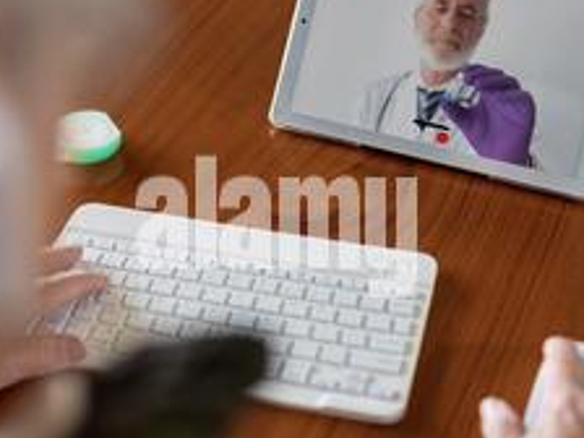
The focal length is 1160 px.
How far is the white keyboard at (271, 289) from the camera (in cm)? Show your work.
Edge pixels: (58, 244), (432, 302)
Actual size ~ 27.1 cm
Apparent size = sqrt((432 - 58)**2 + (302 - 244)**2) = 378 px
Depth = focal length * actual size / apparent size = 1160 * 27.1 / 378 = 83.2 cm
